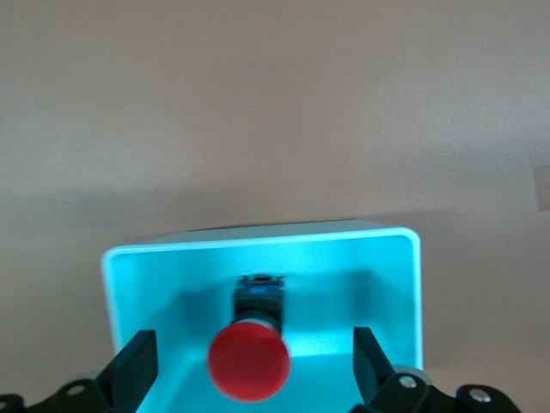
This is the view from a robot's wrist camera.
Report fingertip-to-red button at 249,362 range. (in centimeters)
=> 2.0 centimetres.
